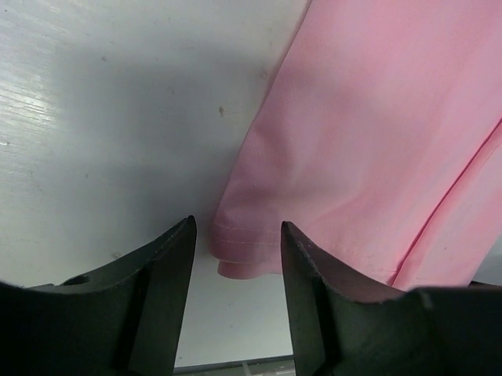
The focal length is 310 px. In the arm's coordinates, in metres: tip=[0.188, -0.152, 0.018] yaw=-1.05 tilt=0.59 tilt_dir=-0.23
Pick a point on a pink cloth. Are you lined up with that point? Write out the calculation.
Pink cloth: pixel (372, 149)
Going straight down, the gripper lands at: (229, 215)
Offset right in the picture ≈ 0.086 m
Offset up in the picture ≈ 0.026 m
Picture right, in the arm's axes = (cos(yaw), sin(yaw)) = (cos(-1.05), sin(-1.05)) = (0.498, -0.867)
Picture up, in the arm's axes = (-sin(yaw), cos(yaw)) = (0.867, 0.498)
Move = offset right × picture right + offset up × picture up = 0.086 × (0.498, -0.867) + 0.026 × (0.867, 0.498) = (0.065, -0.062) m
Goal = tip + move = (0.188, -0.152) + (0.065, -0.062) = (0.253, -0.214) m
Distance to move = √(0.065² + (-0.062)²) = 0.090 m
Lined up (within 0.02 m)? 0.090 ≥ 0.02, so no
